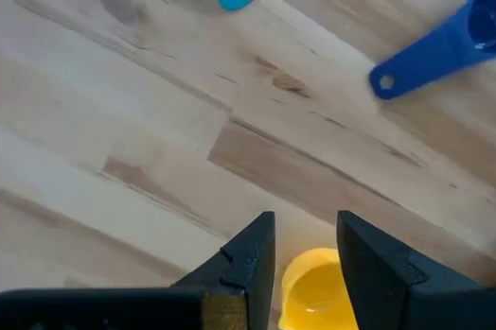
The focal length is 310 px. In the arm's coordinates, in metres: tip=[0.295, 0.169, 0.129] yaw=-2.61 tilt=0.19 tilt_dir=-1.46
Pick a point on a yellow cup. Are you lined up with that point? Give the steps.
Yellow cup: at (317, 290)
Going straight down, the gripper lands at: (280, 163)
Offset right in the picture ≈ 0.033 m
Offset up in the picture ≈ -0.112 m
Picture right, in the arm's axes = (cos(yaw), sin(yaw)) = (cos(-2.61), sin(-2.61)) = (-0.862, -0.507)
Picture up, in the arm's axes = (-sin(yaw), cos(yaw)) = (0.507, -0.862)
Move = offset right × picture right + offset up × picture up = 0.033 × (-0.862, -0.507) + (-0.112) × (0.507, -0.862) = (-0.085, 0.080) m
Goal = tip + move = (0.295, 0.169) + (-0.085, 0.080) = (0.210, 0.249) m
Distance to move = √((-0.085)² + 0.080²) = 0.117 m
Lined up (within 0.02 m)? 0.117 ≥ 0.02, so no
